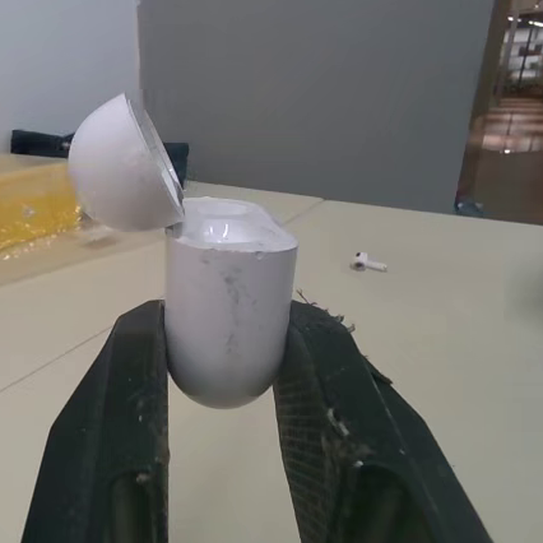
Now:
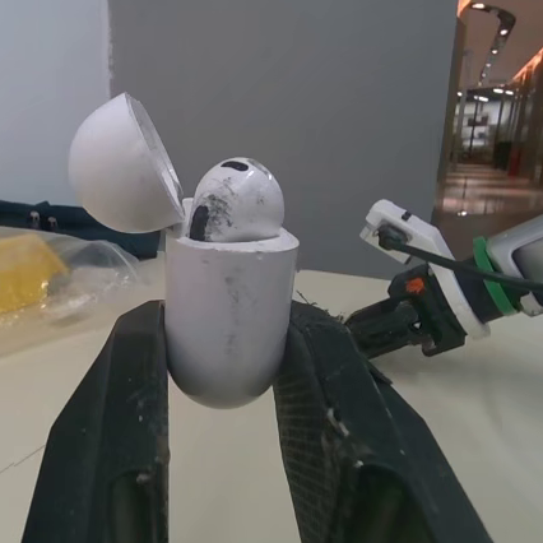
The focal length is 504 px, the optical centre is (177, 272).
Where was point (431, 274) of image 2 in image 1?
moved
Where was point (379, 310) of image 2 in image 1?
moved
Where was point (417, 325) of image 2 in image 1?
moved
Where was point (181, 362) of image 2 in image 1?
on the gripper
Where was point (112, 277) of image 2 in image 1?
hidden
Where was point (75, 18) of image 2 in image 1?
out of view
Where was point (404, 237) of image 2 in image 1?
moved
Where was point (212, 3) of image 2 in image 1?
out of view
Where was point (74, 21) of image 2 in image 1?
out of view
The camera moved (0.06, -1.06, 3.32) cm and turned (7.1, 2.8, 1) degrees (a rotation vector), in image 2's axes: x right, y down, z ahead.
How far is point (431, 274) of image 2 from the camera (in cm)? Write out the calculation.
Same point in image 1: it moved, so can't triangulate
Depth by eye: about 33.0 cm
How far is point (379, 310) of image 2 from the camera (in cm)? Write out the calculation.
Same point in image 1: it moved, so can't triangulate
Depth by eye: about 35.2 cm
